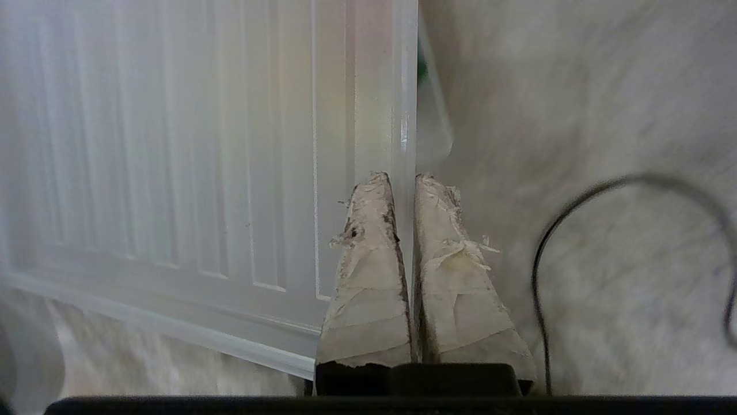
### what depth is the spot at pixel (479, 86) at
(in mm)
386 mm

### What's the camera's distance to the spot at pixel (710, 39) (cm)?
32.1 cm

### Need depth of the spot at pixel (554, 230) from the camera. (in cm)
42.5 cm

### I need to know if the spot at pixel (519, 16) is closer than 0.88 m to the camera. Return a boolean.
true

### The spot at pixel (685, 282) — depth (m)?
0.410 m

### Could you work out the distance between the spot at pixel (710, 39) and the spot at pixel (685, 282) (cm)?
25.4 cm

